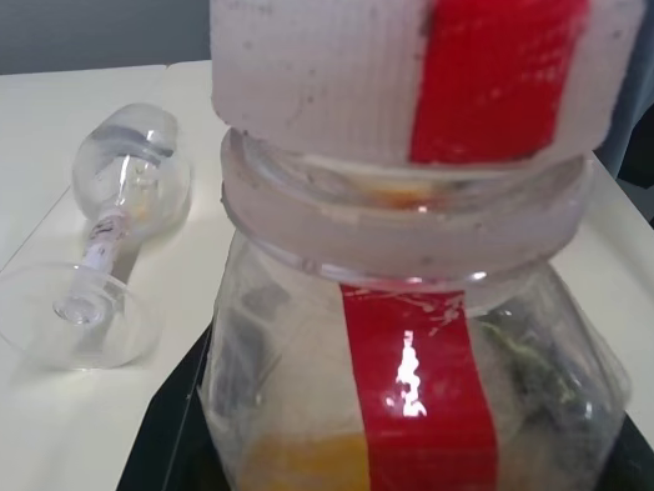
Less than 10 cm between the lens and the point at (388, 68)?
Yes.
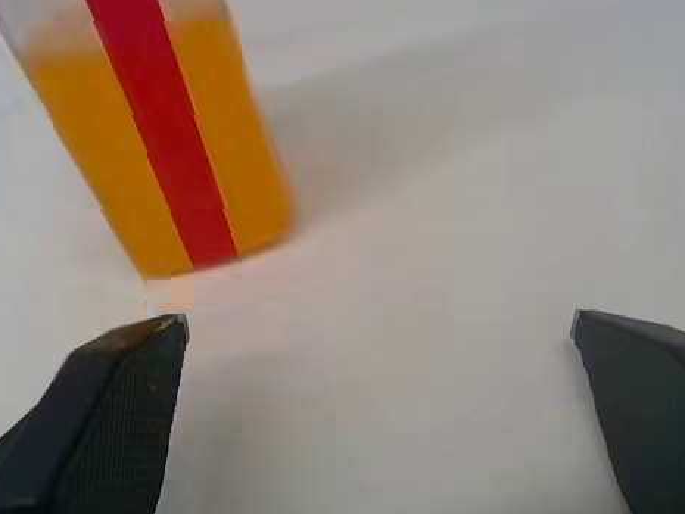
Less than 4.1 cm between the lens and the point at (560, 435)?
No.
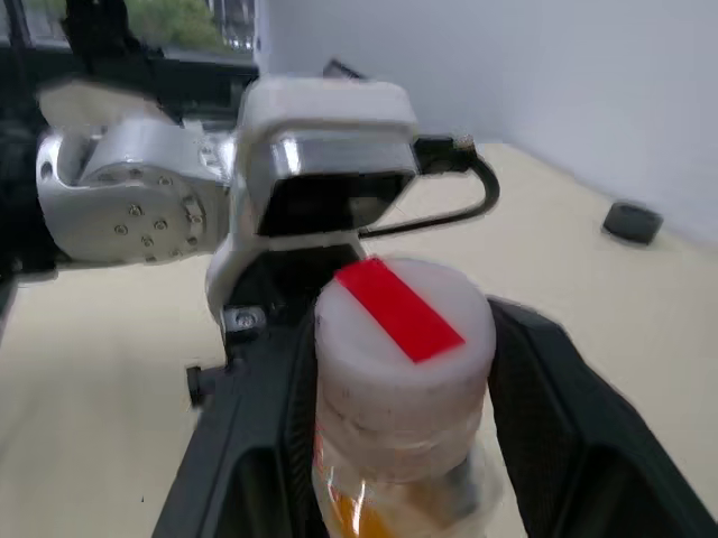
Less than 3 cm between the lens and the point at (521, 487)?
No.
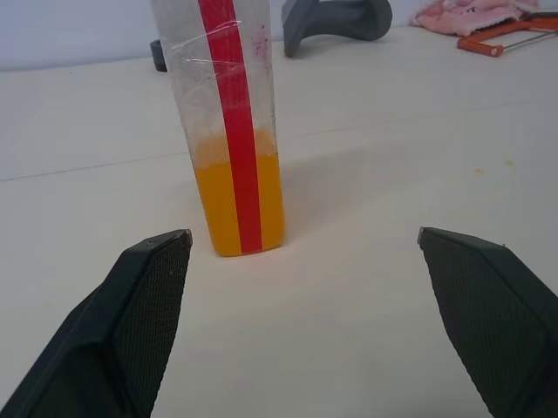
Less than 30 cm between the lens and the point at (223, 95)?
Yes.
